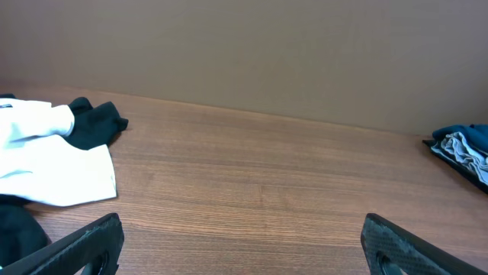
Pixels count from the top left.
How far must I push the gripper forward so the fingertips line up with the dark cloth @ (x=99, y=121)? (Unit: cm) Number only. 33.1
How far apart are the fingertips and the white cloth @ (x=58, y=175)? (Unit: cm) Number only. 32.7
I need to line up with the dark cloth @ (x=99, y=121). How far sideways? (Unit: cm) 25.6 to the left
